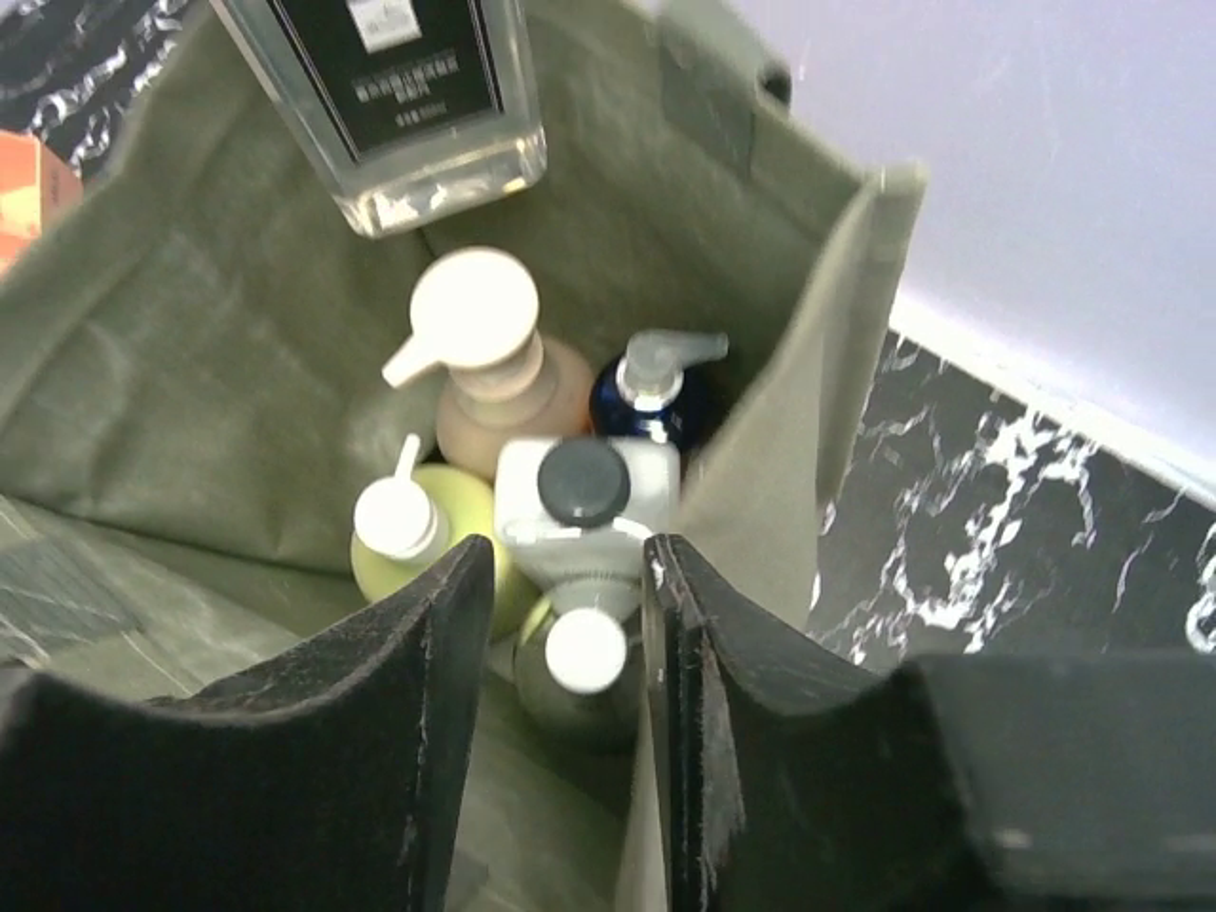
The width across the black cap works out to 3.4 cm.
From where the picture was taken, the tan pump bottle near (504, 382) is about 30.2 cm away.
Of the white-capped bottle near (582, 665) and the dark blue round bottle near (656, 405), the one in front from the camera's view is the white-capped bottle.
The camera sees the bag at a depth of 26.3 cm.
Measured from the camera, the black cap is 27.9 cm away.
